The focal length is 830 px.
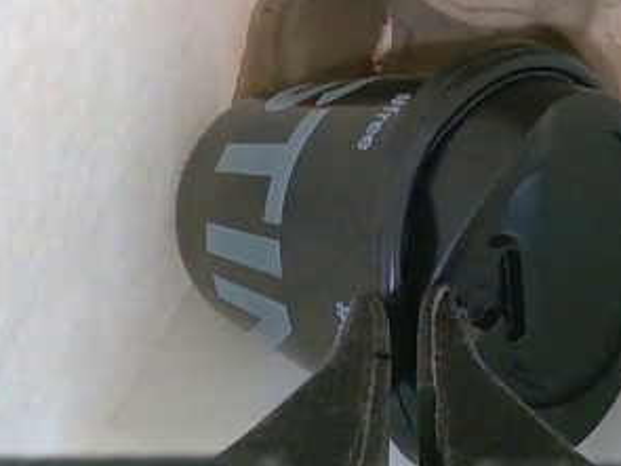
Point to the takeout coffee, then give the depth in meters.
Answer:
(302, 222), 0.179 meters

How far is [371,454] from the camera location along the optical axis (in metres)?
0.082

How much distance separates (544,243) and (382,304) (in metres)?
0.043

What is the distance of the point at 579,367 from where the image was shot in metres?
0.173

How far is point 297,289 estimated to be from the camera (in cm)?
18.0

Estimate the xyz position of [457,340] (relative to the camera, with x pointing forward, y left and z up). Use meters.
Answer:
(0.118, -0.021, -0.015)

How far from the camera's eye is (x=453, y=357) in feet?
0.362

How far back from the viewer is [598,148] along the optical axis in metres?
0.167

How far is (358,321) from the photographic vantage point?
130 mm

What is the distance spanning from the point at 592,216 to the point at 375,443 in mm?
105

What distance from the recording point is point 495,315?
156mm

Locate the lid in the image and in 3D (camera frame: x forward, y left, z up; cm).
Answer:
(565, 245), at (16.8, -5.3, -0.3)

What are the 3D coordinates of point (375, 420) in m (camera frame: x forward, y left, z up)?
(0.091, -0.007, -0.021)

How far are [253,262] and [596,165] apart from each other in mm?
81

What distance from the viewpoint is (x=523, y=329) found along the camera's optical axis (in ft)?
0.527
